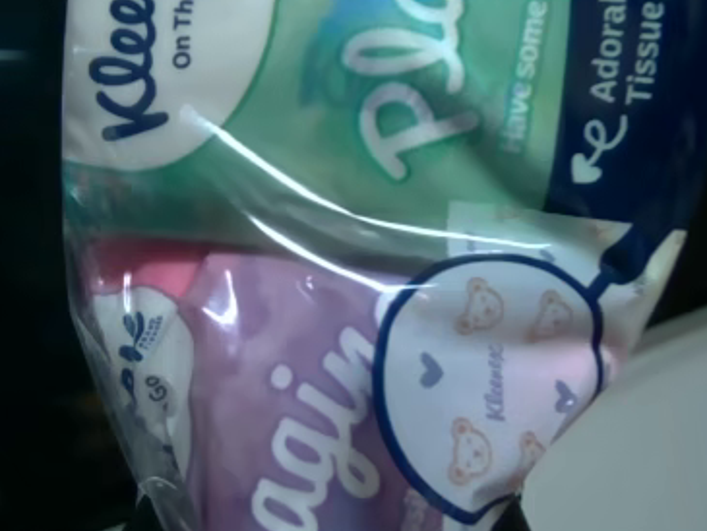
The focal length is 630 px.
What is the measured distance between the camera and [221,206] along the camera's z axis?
73 mm

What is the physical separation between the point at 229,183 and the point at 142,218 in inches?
0.45

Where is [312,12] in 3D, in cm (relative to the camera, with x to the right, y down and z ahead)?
(-0.5, -3.0, 7.3)

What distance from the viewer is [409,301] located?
0.071 metres

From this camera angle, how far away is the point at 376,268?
7.2cm

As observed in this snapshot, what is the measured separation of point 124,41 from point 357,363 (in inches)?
1.86

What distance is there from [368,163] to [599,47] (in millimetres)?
29

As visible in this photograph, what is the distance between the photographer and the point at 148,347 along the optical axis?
0.241 ft

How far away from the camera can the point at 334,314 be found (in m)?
0.072

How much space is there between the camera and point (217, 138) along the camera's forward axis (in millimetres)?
73

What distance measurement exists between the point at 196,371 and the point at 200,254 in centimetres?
1.4

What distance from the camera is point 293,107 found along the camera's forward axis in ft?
0.241

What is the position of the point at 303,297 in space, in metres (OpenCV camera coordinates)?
(-0.006, 0.004, 0.072)

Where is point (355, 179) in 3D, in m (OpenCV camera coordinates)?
(0.000, -0.010, 0.073)

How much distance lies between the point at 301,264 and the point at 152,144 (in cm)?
2.3

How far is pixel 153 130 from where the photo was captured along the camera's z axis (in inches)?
2.86

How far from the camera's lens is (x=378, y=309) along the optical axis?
7.1cm

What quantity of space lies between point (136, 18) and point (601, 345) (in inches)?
2.61
